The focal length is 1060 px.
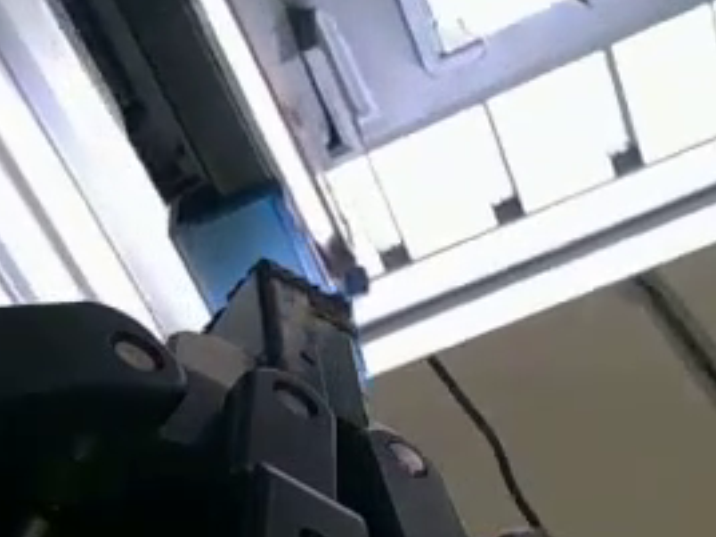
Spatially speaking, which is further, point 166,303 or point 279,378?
point 166,303

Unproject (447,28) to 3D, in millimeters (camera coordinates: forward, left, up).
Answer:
(303, -24, 66)

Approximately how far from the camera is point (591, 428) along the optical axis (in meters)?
1.295

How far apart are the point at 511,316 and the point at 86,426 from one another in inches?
11.02

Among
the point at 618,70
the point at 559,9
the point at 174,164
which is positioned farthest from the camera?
the point at 618,70

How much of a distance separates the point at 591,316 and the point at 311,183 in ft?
3.583

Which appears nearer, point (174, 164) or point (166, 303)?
point (174, 164)

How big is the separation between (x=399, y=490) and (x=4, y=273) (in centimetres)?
26.1

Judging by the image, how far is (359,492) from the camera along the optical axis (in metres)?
0.120

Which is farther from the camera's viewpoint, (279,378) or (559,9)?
(559,9)

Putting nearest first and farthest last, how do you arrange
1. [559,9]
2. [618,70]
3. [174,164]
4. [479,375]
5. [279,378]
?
[279,378], [174,164], [559,9], [618,70], [479,375]

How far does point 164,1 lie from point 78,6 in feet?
0.042

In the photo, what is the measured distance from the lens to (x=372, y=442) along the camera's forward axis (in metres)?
0.125

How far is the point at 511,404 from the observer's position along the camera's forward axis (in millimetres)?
1273

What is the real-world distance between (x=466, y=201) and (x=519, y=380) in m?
0.935

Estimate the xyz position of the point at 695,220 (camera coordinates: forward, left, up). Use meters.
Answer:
(0.358, -0.109, 0.015)

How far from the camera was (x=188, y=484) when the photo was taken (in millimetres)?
109

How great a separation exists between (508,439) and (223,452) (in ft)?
3.983

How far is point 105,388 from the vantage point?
10.2cm

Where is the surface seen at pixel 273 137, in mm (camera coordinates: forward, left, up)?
(172, 14, 21)

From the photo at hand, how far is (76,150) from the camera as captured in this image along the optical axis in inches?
12.93

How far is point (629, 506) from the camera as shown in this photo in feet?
4.414

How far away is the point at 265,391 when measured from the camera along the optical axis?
11.5 centimetres
